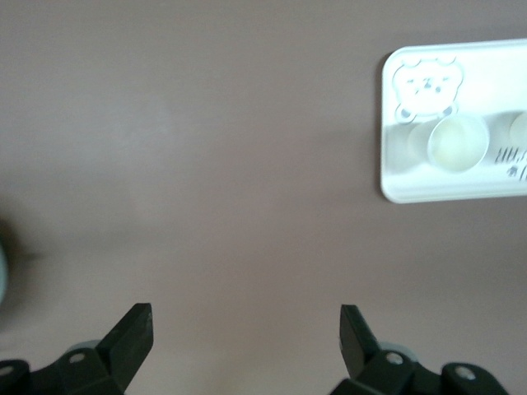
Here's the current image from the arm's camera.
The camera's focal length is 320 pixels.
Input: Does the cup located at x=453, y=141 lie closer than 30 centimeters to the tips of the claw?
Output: no
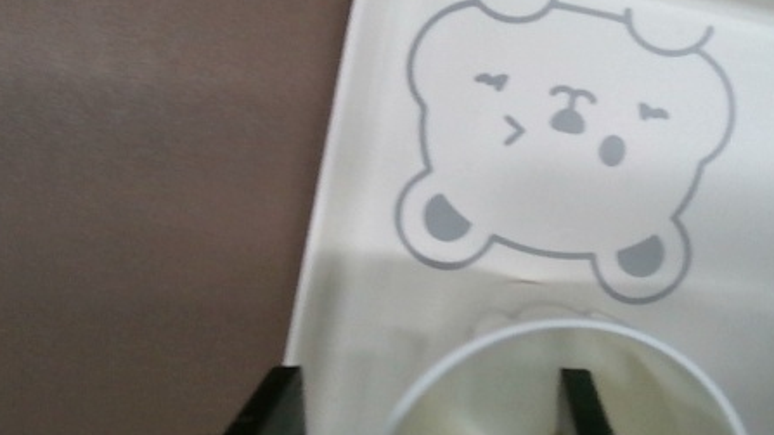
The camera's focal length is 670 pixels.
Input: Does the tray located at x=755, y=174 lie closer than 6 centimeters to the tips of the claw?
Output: no
